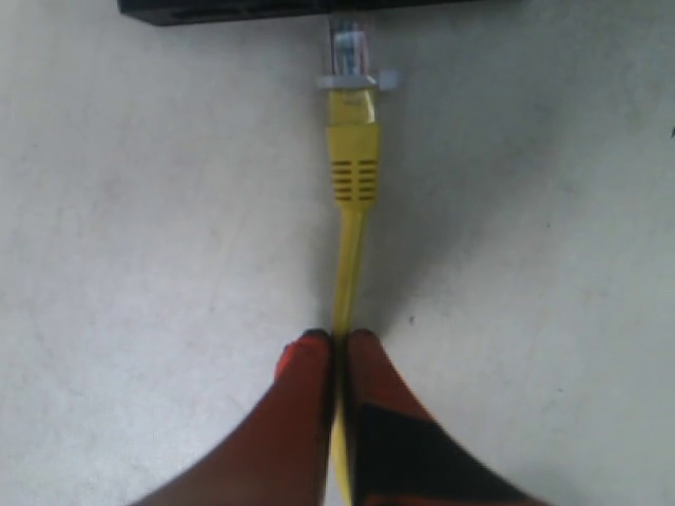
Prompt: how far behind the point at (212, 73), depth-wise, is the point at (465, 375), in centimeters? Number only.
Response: 2.3

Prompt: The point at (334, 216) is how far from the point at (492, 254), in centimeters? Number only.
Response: 4.0

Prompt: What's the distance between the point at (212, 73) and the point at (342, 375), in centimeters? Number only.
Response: 7.1

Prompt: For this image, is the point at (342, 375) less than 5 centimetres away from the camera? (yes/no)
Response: no

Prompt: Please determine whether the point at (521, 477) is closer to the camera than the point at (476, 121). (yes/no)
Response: no

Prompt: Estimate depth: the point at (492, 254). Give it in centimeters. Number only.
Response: 13.0

